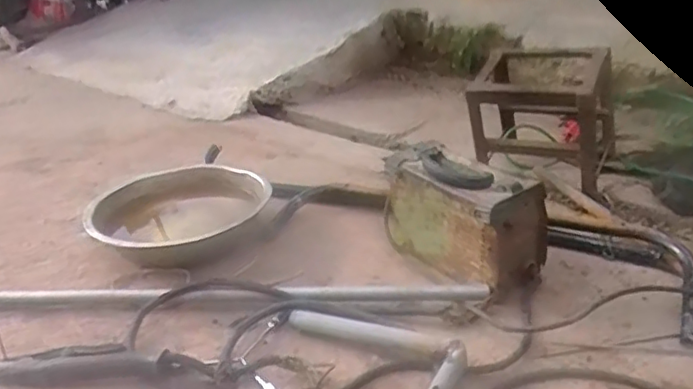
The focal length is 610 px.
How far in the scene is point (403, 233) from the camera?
124.2 cm

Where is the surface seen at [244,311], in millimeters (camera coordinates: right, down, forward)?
(-178, 204, 1072)

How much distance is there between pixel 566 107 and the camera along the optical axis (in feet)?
4.561

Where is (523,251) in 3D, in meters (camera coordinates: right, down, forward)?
(0.310, 0.100, 1.078)

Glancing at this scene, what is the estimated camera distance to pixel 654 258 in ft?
3.768

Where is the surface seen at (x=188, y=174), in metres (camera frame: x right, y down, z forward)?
(-0.384, -0.049, 1.493)

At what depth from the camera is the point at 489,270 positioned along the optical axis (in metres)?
1.059

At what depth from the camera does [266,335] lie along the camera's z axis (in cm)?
103.4

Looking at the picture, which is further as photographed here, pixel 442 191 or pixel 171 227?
pixel 171 227

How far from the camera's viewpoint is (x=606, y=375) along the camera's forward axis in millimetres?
904

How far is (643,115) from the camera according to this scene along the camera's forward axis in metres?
1.888

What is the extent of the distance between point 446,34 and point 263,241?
53.40 inches

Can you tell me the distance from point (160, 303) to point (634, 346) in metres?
0.804

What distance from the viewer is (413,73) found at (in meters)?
2.491

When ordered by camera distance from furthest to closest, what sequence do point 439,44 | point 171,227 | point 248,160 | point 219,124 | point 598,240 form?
1. point 439,44
2. point 219,124
3. point 248,160
4. point 171,227
5. point 598,240

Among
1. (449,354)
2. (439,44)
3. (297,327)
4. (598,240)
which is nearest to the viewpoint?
(449,354)

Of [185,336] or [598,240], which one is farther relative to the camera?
[598,240]

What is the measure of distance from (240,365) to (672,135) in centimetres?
139.8

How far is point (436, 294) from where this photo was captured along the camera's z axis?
3.466 feet

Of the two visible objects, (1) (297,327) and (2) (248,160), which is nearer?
(1) (297,327)

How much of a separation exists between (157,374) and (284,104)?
149.6 centimetres

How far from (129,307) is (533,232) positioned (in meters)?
0.747

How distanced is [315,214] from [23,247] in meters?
0.668
